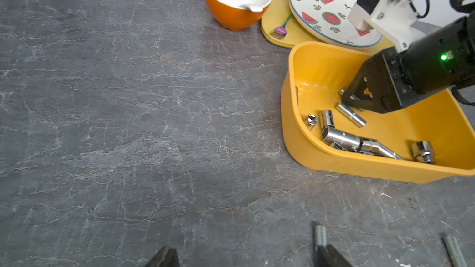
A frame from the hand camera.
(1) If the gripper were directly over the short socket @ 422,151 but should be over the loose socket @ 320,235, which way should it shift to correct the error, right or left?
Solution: Left
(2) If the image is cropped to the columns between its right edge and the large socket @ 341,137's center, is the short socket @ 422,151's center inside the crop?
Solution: Yes
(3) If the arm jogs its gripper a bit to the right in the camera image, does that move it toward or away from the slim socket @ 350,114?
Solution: Toward
